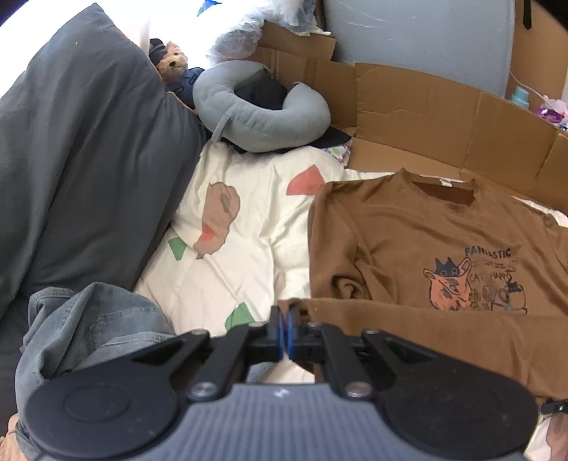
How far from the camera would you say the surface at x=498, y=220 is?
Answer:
0.423m
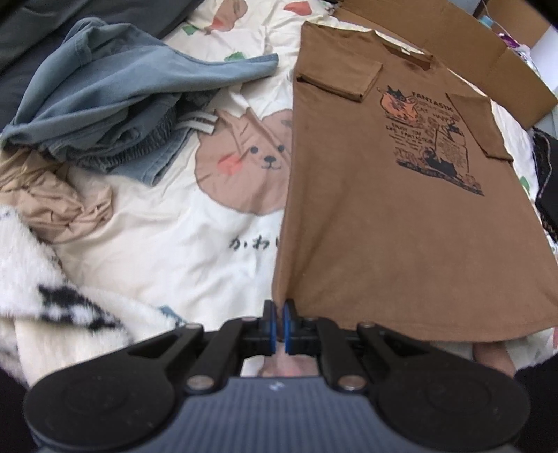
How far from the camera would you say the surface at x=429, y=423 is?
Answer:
0.042m
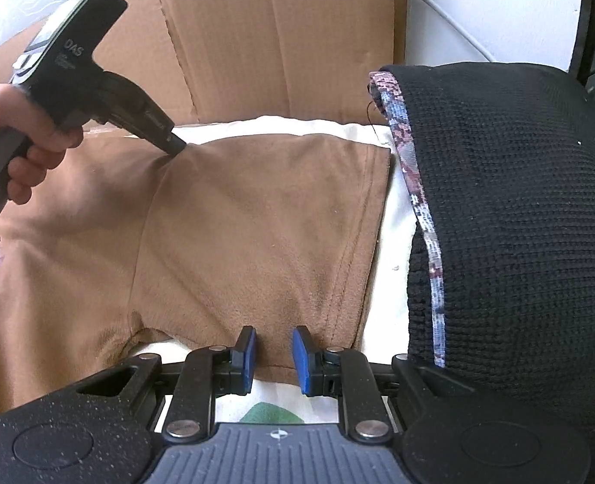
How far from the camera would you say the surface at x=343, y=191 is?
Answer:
0.247m
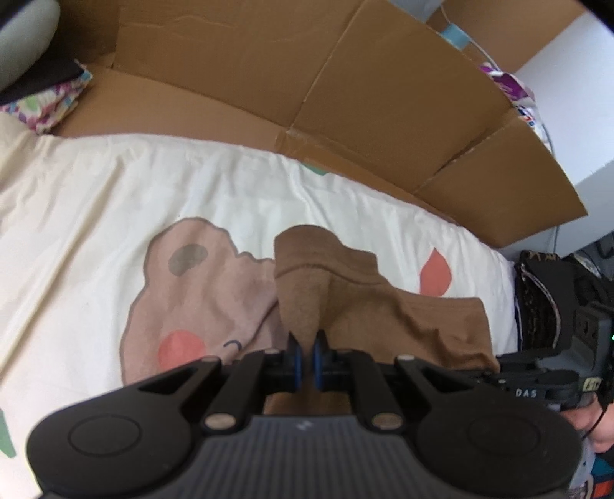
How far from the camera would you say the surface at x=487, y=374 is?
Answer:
0.211m
